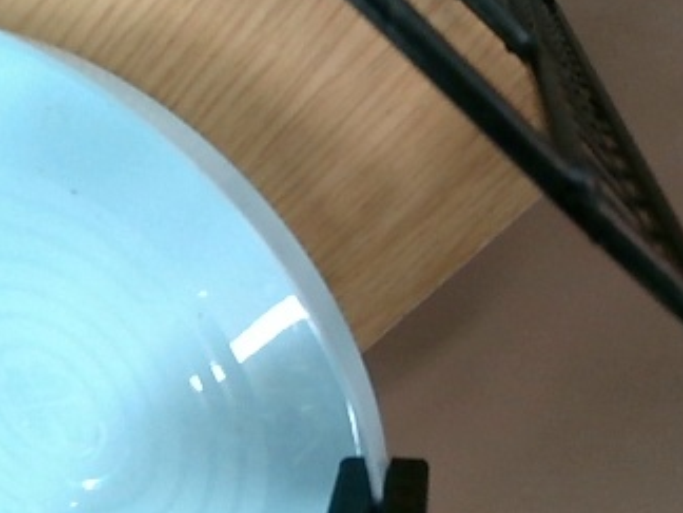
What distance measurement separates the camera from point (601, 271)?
35.6cm

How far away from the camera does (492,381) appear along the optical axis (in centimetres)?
39.0

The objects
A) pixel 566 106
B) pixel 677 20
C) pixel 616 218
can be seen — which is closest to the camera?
pixel 616 218

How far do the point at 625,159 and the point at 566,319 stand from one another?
0.825ft

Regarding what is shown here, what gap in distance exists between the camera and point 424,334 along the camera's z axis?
1.261 feet

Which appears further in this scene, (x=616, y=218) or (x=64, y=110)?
(x=64, y=110)

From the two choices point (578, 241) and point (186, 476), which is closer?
point (186, 476)

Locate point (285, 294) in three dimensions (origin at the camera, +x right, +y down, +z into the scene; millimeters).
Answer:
(-10, 7, 158)

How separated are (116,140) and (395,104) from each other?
57mm

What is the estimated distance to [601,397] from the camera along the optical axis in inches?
15.17

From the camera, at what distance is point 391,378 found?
0.40 meters

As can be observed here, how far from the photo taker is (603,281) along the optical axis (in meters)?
0.36

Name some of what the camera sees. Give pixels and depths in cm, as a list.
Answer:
- plate (36, 359): 19.7 cm

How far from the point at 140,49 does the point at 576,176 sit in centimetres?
12.0

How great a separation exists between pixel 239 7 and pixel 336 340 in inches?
2.91

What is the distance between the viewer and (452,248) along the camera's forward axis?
189 millimetres

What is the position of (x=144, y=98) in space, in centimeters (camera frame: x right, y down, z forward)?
(-3.4, -2.8, 14.8)

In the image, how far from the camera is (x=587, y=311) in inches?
14.42
